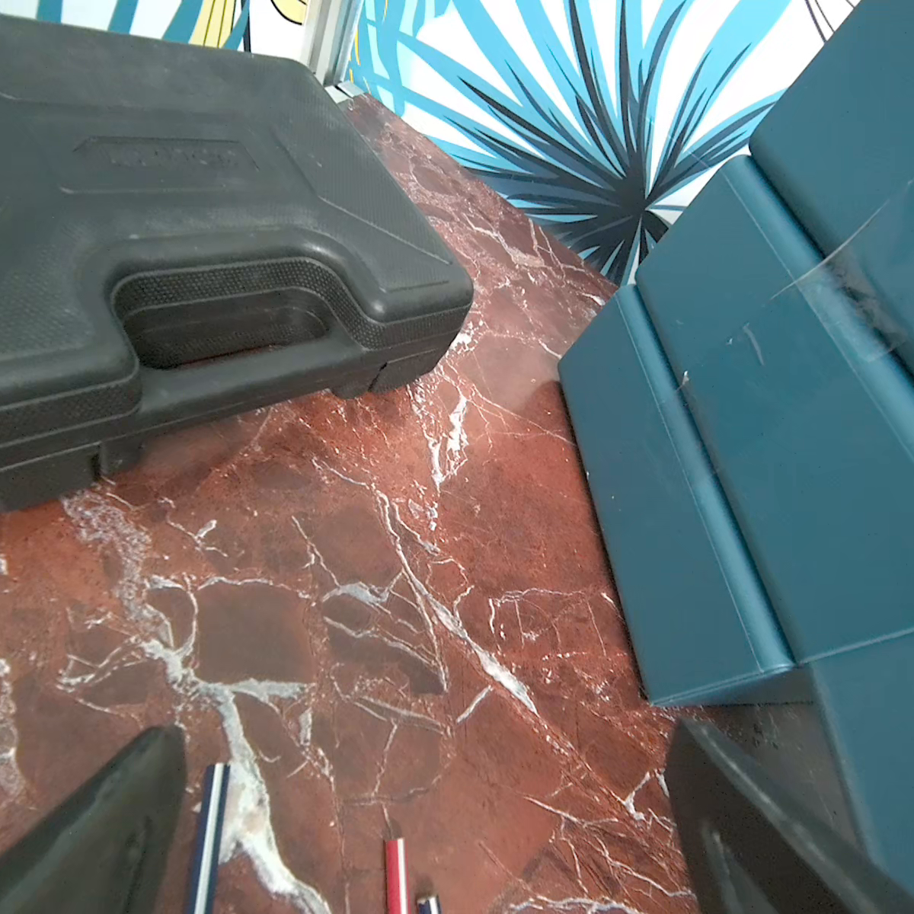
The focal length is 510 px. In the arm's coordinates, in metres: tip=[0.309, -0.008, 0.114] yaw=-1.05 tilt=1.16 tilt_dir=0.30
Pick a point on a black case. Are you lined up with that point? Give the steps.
Black case: pixel (52, 238)
Spot straight below the gripper: (285, 795)
Error right in the image: about -0.112 m
Error up in the image: about 0.136 m
Image right, in the arm's axes = (cos(yaw), sin(yaw)) = (cos(-1.05), sin(-1.05)) = (0.498, -0.867)
Image up, in the arm's axes = (-sin(yaw), cos(yaw)) = (0.867, 0.498)
Move = error right * image right + error up * image up = -0.112 * (0.498, -0.867) + 0.136 * (0.867, 0.498) = (0.062, 0.165) m
New position = tip + move = (0.309, -0.008) + (0.062, 0.165) = (0.371, 0.157) m
Length of the move = sqrt(0.062^2 + 0.165^2) = 0.176 m
Lined up (within 0.02 m)? 0.176 >= 0.02, so no
